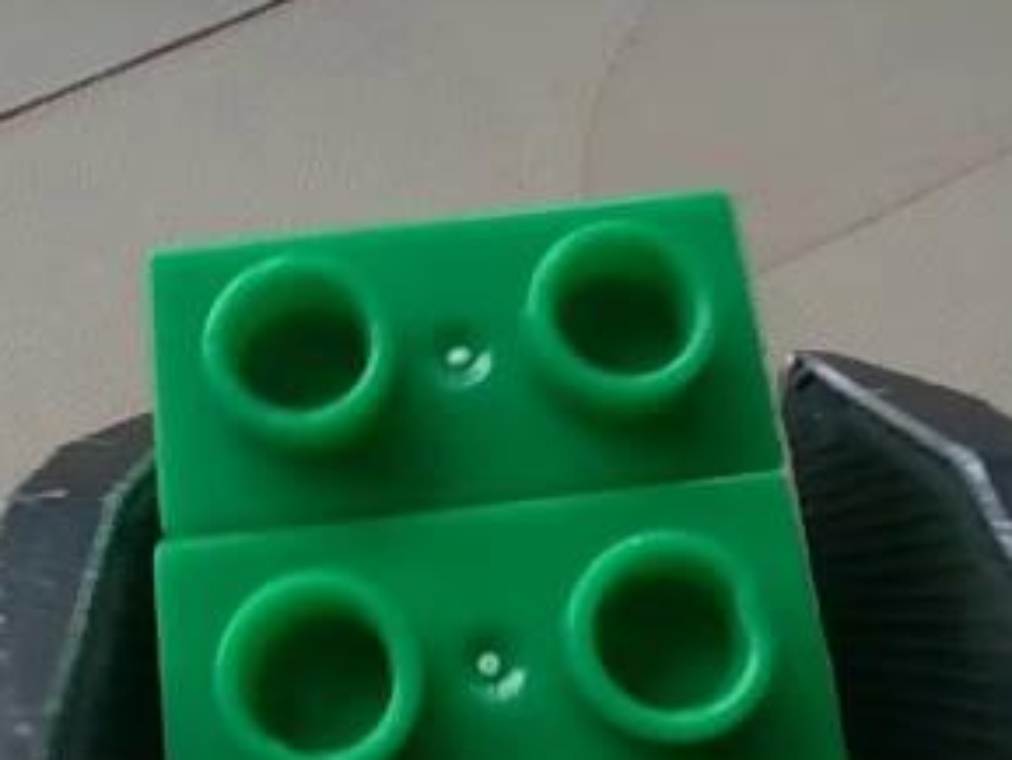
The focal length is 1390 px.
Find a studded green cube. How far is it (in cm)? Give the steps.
Location: (484, 586)
Opposite edges: (158, 565), (788, 496)
Span in pixels = √((788 - 158)² + (565 - 496)²) = 634 px
Actual span ≈ 3.6 cm
Distance from the camera = focal length × actual span / span in pixels = 1390 × 3.6 / 634 = 7.9 cm
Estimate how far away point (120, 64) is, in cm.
13.3
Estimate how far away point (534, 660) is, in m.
0.076
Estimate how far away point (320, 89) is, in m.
0.133
